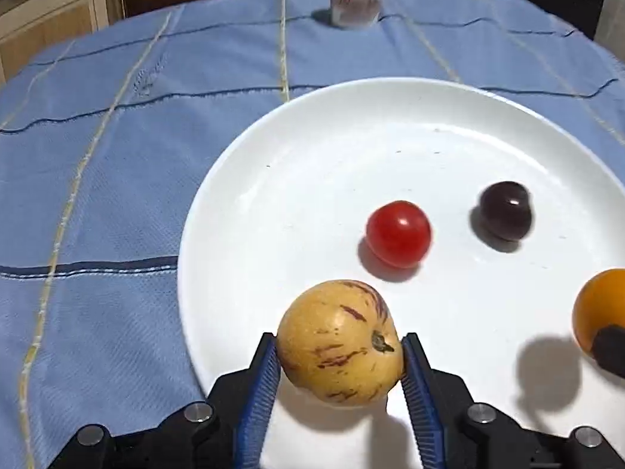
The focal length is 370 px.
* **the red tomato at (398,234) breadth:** 3.1 cm
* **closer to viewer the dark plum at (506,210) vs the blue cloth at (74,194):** the dark plum
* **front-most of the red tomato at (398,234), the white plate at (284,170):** the red tomato
